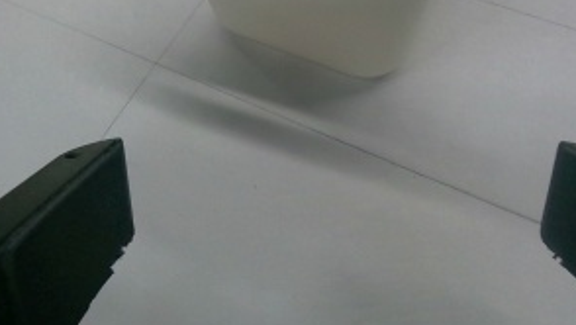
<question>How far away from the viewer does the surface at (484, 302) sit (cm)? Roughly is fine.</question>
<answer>Its depth is about 15 cm.</answer>
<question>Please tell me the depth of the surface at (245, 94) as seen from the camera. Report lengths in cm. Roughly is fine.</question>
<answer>Roughly 18 cm.</answer>
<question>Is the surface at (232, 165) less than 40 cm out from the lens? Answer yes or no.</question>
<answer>yes</answer>
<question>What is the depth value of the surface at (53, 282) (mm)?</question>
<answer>The depth is 67 mm.</answer>
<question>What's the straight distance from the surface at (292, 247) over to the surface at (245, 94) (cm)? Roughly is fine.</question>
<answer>approx 7 cm</answer>
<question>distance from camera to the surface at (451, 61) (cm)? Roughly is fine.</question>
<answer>The depth is 18 cm.</answer>
